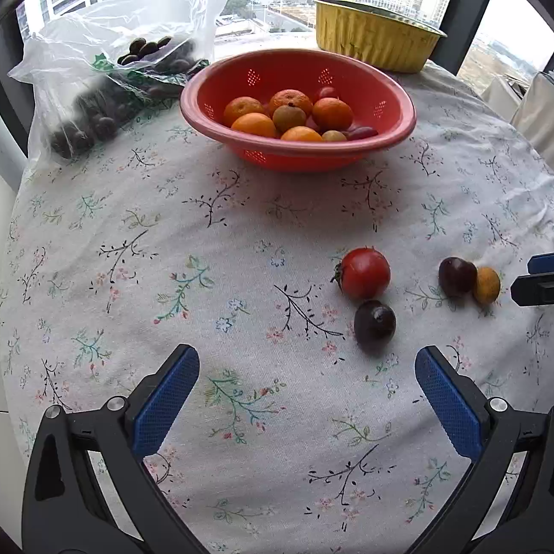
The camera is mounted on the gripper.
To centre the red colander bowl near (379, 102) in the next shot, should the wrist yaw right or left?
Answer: right
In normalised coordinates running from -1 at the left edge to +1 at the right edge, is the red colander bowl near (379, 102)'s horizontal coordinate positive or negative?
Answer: positive
